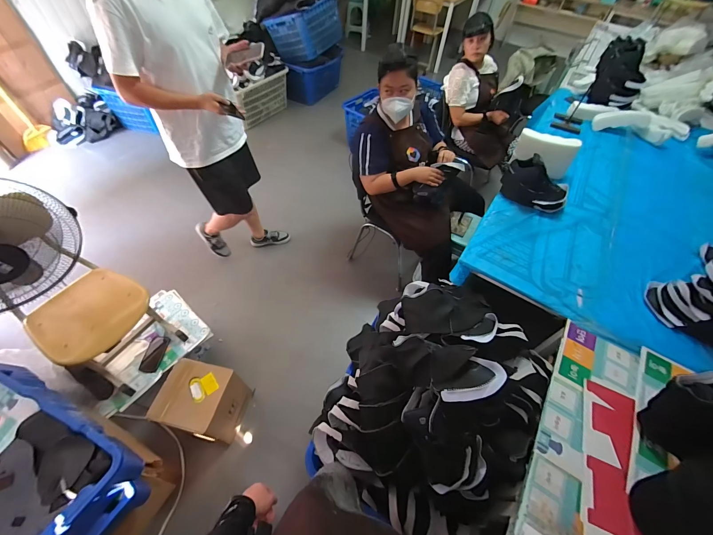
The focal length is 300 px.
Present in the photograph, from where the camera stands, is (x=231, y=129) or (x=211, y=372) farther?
(x=231, y=129)

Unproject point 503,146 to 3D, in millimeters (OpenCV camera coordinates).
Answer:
(1037, -852, 2137)

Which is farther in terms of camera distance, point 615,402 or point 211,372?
point 211,372

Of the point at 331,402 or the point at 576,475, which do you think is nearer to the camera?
the point at 576,475

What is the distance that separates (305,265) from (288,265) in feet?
0.422

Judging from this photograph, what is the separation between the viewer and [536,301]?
112.2cm

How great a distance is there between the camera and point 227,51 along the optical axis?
4.240 feet

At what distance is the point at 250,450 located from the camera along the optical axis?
1.443 metres

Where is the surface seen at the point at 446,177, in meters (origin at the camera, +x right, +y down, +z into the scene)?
(0.439, -0.439, 1.468)

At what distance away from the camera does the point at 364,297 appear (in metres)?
2.145

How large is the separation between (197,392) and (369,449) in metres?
0.757

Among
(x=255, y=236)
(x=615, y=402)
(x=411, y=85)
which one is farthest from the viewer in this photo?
(x=255, y=236)

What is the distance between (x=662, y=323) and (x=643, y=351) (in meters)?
0.204

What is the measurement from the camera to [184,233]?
226.6cm

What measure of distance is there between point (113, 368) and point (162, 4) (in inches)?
57.04

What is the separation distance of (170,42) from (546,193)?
1.559 m

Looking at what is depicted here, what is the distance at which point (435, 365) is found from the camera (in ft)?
2.596

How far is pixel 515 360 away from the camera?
97.3cm

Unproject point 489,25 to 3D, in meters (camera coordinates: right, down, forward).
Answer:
(0.778, -1.416, 1.774)

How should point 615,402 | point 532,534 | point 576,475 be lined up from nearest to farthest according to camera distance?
point 532,534
point 576,475
point 615,402

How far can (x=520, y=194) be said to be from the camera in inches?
53.46

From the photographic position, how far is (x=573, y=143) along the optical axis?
141.7cm

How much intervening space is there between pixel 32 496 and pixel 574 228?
6.660ft
